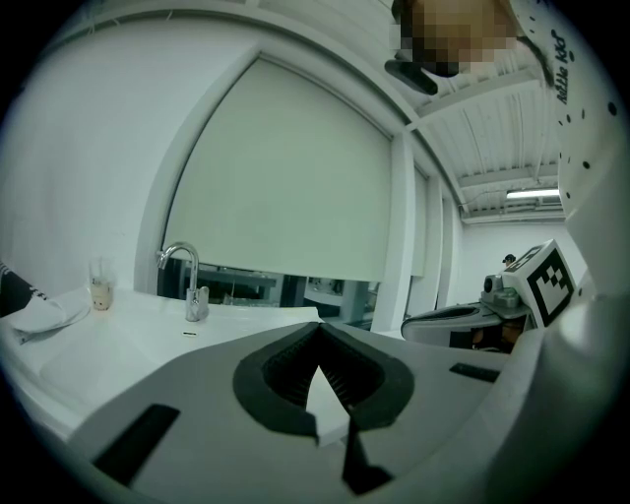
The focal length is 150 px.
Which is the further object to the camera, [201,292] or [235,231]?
[235,231]

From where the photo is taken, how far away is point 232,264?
26.51 inches

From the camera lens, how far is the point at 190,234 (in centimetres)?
56.2

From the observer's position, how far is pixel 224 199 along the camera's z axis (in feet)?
2.118

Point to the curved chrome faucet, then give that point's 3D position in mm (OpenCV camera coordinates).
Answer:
(194, 304), at (-399, 177, 392)

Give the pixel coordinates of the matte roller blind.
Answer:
(296,187)

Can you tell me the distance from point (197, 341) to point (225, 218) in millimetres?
547

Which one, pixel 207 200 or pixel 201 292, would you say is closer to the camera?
pixel 201 292

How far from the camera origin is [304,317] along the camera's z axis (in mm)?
650

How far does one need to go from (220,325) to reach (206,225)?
454mm

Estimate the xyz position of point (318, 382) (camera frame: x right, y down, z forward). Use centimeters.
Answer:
(0.6, 32.3, 29.4)

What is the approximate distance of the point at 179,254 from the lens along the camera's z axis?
1.719ft

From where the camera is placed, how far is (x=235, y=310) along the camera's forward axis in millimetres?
523

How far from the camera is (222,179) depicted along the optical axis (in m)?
0.634

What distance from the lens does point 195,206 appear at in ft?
1.864

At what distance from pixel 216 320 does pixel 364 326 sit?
1.352 metres

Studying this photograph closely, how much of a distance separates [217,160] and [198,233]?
1.258 feet

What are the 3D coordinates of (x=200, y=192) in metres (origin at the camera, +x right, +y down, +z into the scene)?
(-0.549, -0.279, 0.575)
